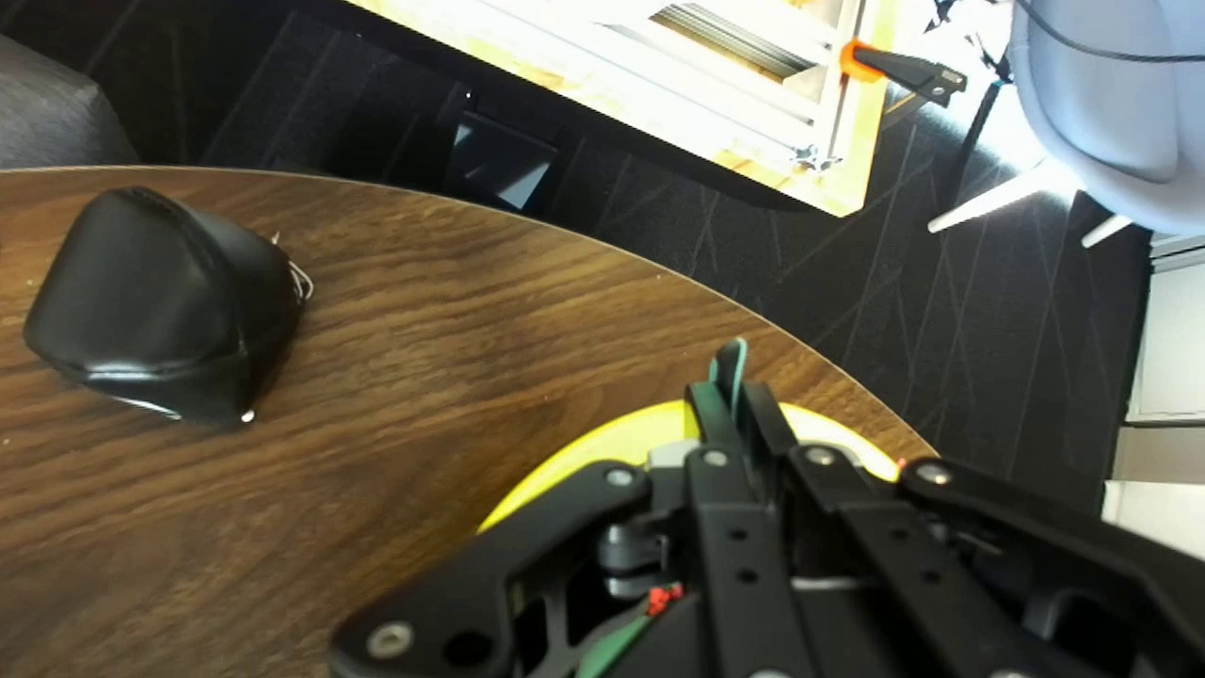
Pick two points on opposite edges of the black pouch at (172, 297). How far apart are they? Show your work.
Actual span ≈ 5.1 cm
Edge pixels: (124, 402), (212, 213)
Span in the image = sqrt((212 - 124)^2 + (402 - 213)^2) = 208 px
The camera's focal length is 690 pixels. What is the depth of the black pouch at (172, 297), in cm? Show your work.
Distance from the camera = focal length * actual span / span in the image = 690 * 5.1 / 208 = 16.9 cm
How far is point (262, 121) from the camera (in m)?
1.18
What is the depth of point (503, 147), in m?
0.75
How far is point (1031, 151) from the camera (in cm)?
172.1
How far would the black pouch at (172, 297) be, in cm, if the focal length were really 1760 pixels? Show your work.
Distance from the camera = focal length * actual span / span in the image = 1760 * 5.1 / 208 = 43.2 cm
